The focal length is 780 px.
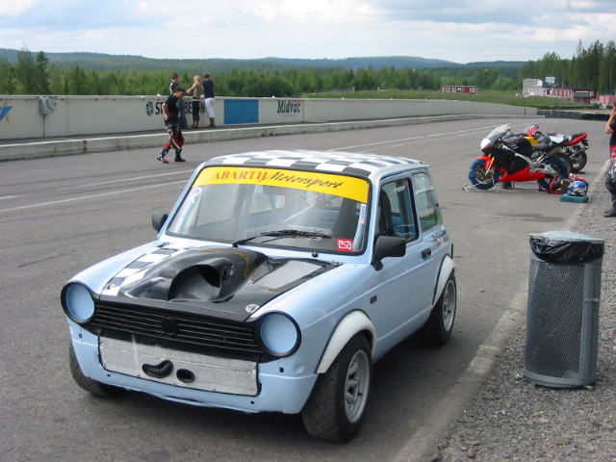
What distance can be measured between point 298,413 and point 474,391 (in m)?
1.43

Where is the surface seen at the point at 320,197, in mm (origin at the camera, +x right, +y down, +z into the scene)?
(80, -222, 5223)

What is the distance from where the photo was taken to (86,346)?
4.45 m

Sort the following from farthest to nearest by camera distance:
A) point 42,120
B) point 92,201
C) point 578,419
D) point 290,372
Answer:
1. point 42,120
2. point 92,201
3. point 578,419
4. point 290,372

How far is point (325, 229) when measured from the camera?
512cm

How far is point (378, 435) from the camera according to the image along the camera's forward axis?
454 cm

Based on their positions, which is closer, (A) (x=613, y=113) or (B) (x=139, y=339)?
(B) (x=139, y=339)

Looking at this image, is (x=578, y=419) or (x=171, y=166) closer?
(x=578, y=419)

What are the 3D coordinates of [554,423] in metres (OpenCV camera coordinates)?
(1.50, 1.17, 4.76)

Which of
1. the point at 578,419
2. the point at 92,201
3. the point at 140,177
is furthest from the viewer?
the point at 140,177

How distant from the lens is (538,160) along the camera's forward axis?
17.2 metres

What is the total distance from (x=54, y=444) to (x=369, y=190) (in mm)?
2497

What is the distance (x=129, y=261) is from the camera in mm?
4840

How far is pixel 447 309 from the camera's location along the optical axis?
6.43 meters

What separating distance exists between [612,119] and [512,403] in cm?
1150

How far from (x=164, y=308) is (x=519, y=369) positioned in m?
2.89

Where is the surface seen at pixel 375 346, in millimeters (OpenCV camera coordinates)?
(415, 703, 4785)

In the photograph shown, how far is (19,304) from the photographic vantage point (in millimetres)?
6922

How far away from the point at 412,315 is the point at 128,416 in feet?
6.85

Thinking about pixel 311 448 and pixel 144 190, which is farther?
pixel 144 190

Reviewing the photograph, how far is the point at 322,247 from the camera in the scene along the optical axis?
4.98 m

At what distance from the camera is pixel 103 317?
4.37m

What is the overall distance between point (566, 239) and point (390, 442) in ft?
5.99
